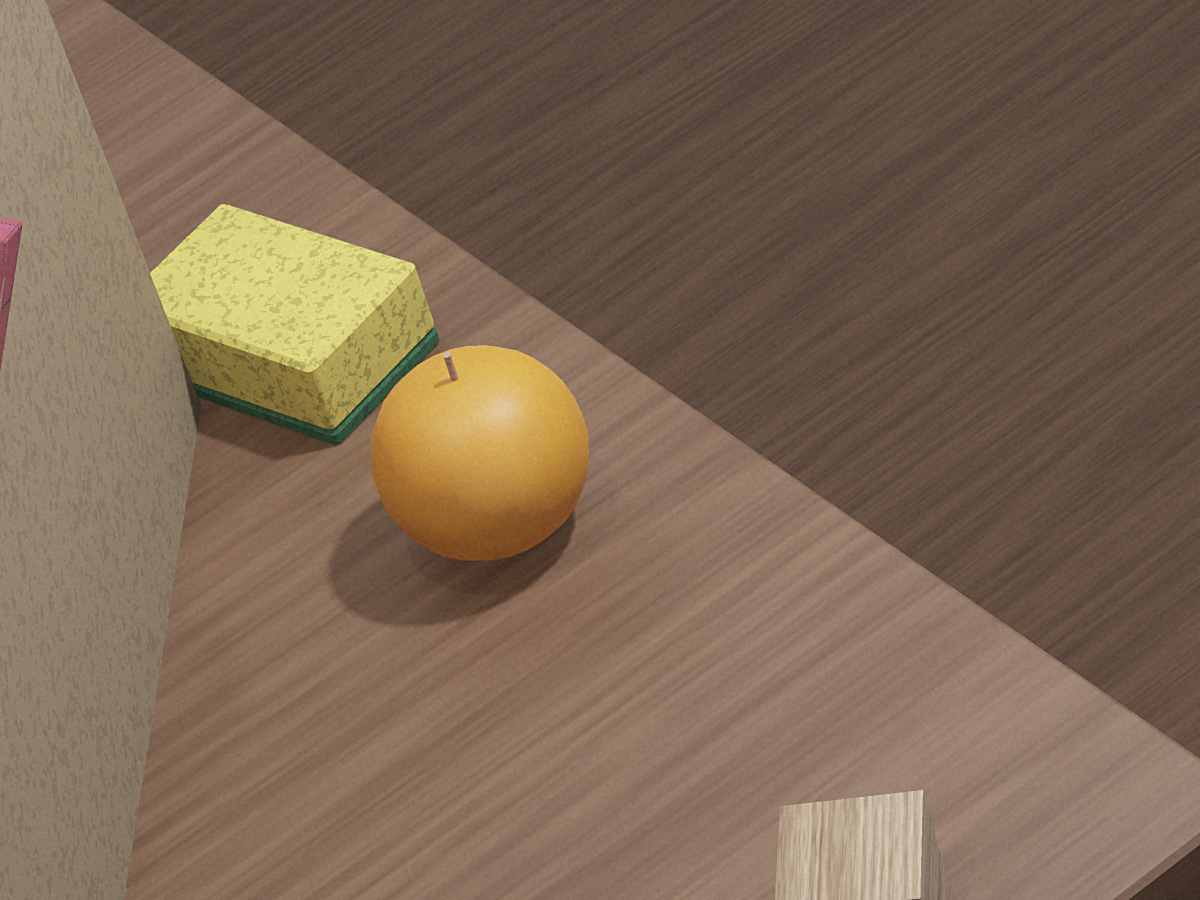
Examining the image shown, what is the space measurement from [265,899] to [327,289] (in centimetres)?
24.6

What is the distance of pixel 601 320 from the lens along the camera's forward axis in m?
2.941

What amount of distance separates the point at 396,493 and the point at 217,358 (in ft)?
0.412

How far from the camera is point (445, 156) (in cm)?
310.0

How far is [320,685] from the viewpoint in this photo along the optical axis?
1.531m

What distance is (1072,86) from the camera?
300.3 cm

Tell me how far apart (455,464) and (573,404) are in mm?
48

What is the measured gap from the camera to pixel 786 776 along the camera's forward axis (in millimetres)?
1453

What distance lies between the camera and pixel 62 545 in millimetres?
1471

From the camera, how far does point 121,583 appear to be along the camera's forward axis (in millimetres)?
1526

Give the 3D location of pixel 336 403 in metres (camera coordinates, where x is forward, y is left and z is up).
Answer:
(1.608, 0.087, 0.015)

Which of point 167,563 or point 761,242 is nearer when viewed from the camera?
point 167,563

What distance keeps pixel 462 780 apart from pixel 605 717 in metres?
0.048

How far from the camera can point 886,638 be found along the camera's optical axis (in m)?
1.487

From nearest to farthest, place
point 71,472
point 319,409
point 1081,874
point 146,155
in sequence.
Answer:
point 1081,874 → point 71,472 → point 319,409 → point 146,155

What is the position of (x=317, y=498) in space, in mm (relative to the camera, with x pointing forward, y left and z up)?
(1599, 93, -16)

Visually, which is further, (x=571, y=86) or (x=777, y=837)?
(x=571, y=86)

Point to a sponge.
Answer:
[292, 321]
